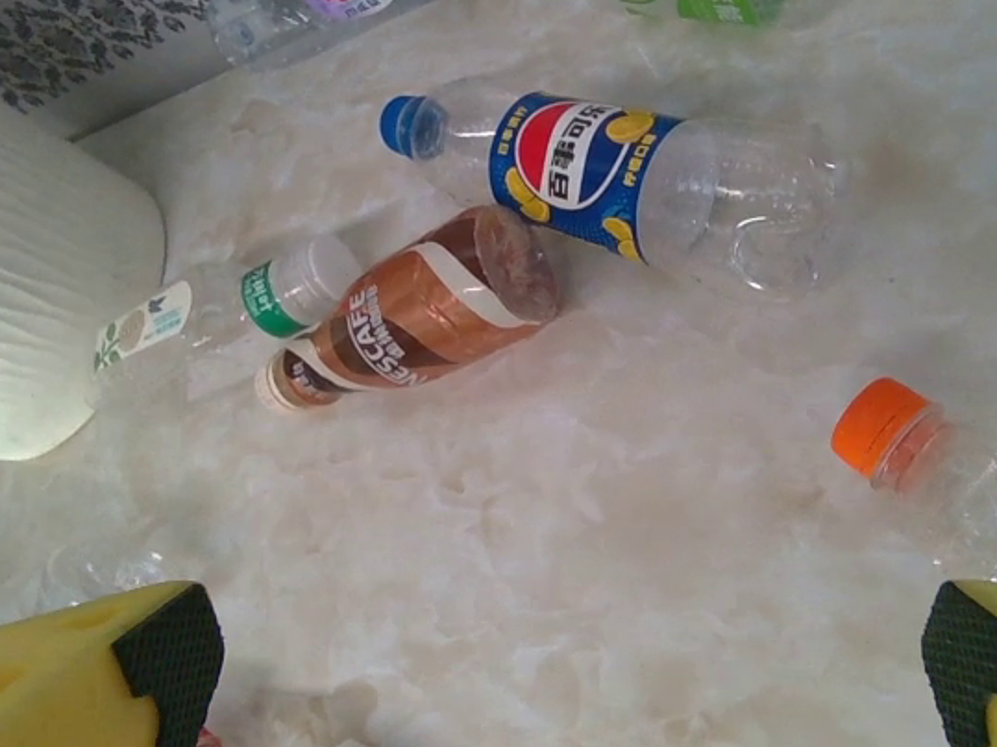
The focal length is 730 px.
Prompt: Would the blue-labelled bottle near (x=724, y=204) be left of centre in a horizontally flipped copy of this image?
Response: Yes

Prompt: Interpolating halfway from the brown Nescafe bottle near (x=465, y=293) toward the blue-labelled bottle near (x=724, y=204), is the new point to the left or right of where you started?
Response: Right

